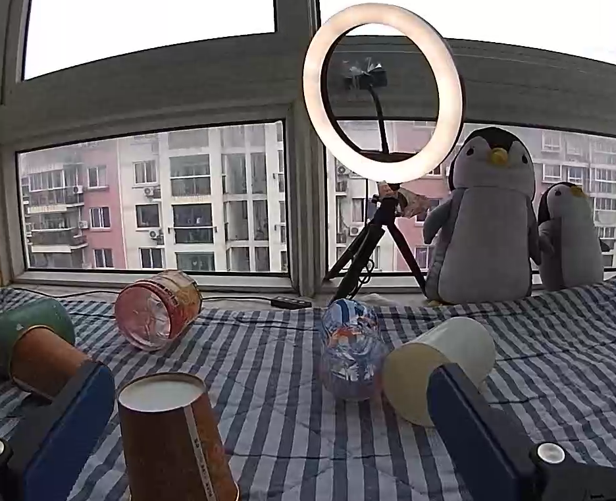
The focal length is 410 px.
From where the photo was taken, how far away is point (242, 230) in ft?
2.479

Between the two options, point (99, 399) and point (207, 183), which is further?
point (207, 183)

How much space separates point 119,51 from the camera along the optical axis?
0.664 m

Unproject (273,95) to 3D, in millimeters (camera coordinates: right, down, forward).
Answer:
(-54, -258, 642)

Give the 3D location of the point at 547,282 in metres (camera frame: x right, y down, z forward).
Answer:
(0.414, 0.054, 0.611)

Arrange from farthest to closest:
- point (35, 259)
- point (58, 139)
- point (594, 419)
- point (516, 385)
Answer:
point (35, 259) > point (58, 139) > point (516, 385) > point (594, 419)

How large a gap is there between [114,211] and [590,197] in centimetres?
98.7

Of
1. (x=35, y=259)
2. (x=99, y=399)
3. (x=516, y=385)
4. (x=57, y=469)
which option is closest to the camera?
(x=57, y=469)

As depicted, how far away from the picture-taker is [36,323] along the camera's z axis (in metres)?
0.374

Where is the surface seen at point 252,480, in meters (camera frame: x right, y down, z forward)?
(-0.035, 0.158, 0.245)

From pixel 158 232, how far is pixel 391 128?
480 millimetres

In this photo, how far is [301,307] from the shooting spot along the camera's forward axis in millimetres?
639

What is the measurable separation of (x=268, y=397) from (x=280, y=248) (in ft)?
1.385

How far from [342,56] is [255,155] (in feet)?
0.793

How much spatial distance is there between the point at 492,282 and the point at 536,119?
1.040 ft

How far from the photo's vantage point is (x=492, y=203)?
58.1 cm

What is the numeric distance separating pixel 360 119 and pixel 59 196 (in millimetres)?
650

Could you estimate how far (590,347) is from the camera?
15.79 inches

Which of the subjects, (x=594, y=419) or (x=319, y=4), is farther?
(x=319, y=4)

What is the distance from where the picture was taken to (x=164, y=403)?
0.198 metres

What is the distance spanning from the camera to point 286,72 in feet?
2.076

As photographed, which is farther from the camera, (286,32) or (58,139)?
(58,139)

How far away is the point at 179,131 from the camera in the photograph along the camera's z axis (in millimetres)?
723
